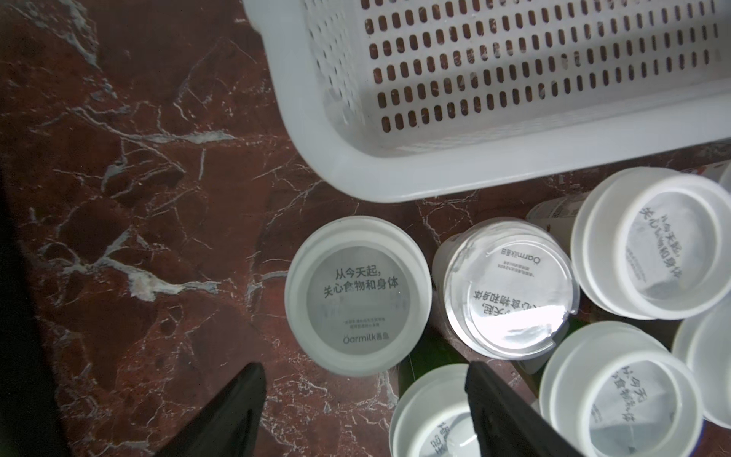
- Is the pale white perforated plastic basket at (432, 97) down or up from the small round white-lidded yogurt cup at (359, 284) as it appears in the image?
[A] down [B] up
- [B]
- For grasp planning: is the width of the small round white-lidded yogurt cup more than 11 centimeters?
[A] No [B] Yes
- [A]
